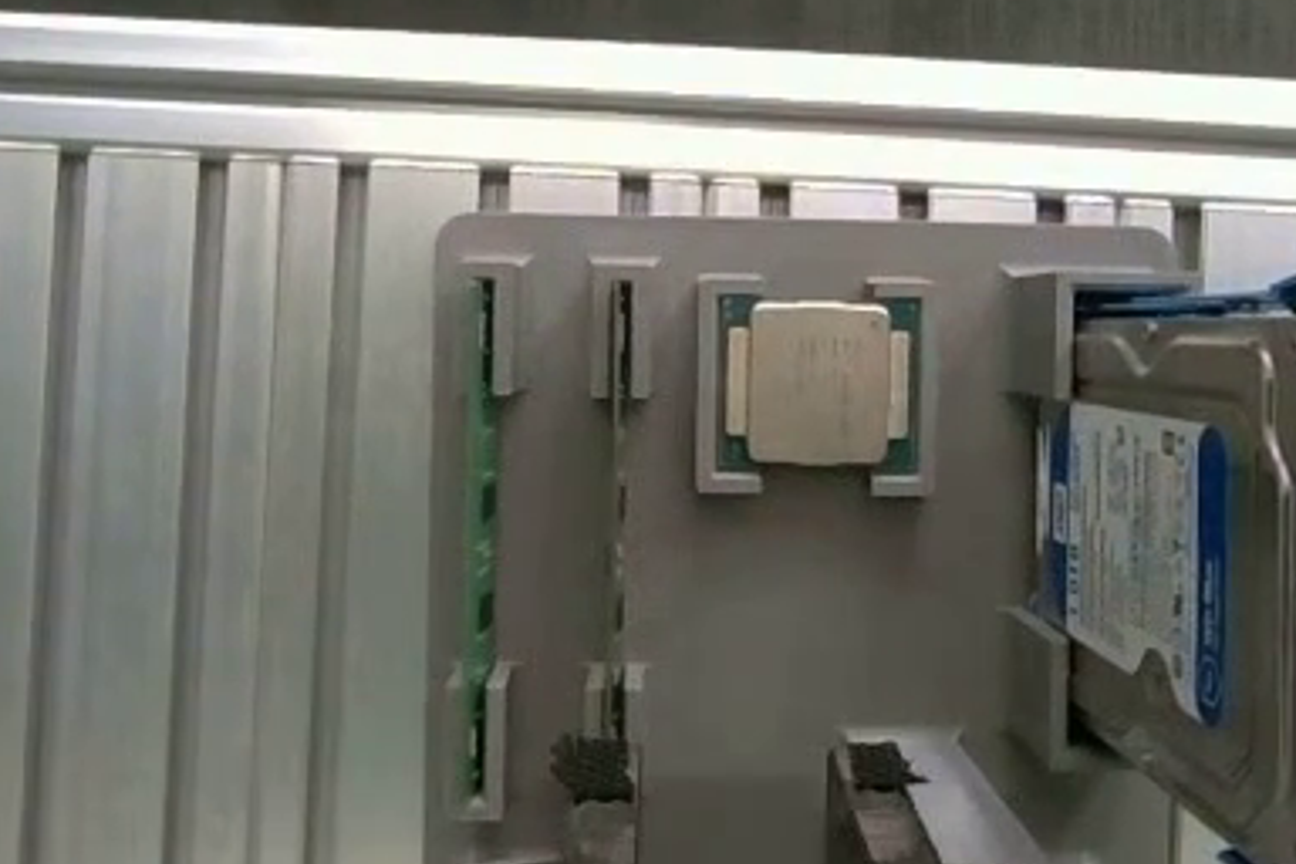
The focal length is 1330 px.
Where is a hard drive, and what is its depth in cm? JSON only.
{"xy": [1247, 615], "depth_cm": 24.5}
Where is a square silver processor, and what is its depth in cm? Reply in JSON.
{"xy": [818, 356], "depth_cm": 35.7}
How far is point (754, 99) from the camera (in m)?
0.381
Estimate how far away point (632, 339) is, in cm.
34.8
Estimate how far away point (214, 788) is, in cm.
37.0
